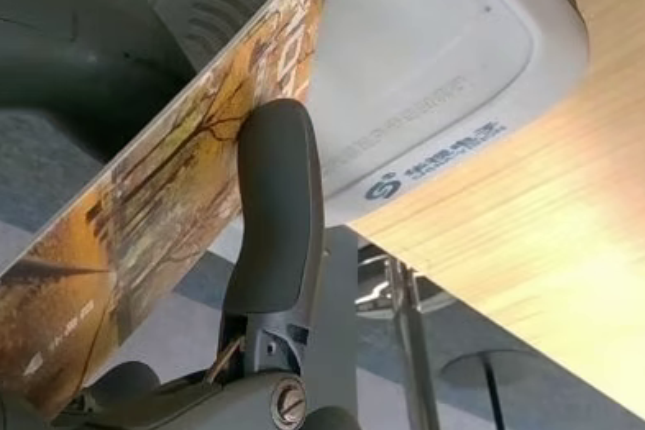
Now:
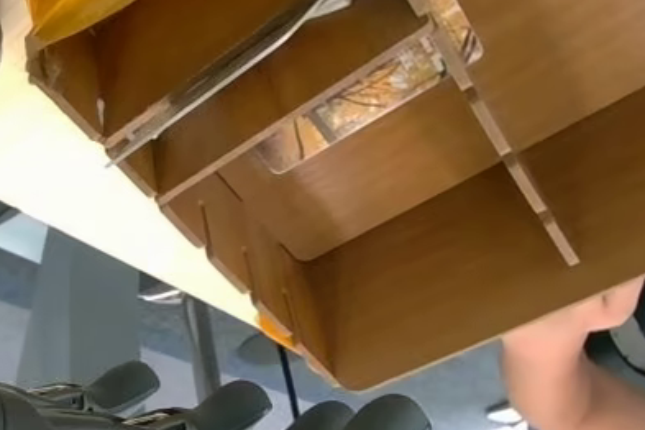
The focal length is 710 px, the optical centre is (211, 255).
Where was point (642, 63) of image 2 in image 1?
out of view
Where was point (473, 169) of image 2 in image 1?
out of view
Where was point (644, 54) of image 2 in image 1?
out of view
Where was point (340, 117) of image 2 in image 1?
out of view
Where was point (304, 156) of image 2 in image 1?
out of view
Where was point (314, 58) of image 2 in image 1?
out of view
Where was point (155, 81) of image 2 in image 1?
out of view
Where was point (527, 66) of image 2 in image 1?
out of view
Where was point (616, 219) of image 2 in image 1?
out of view
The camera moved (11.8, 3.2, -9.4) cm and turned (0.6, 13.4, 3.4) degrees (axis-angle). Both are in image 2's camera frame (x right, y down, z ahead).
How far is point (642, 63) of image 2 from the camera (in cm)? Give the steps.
In image 1: out of view, so can't triangulate
Depth by eye ≈ 24.1 cm
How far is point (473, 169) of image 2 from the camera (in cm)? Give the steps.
In image 1: out of view, so can't triangulate
Depth by eye ≈ 27.2 cm
